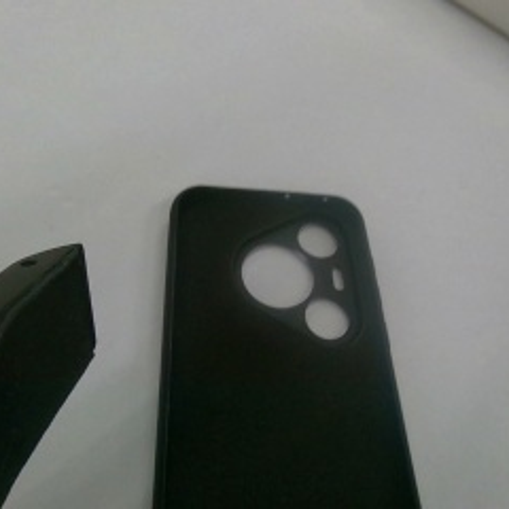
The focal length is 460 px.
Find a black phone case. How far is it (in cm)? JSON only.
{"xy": [281, 425], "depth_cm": 15.0}
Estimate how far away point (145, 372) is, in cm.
15.3
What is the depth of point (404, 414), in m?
0.16
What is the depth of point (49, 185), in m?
0.18
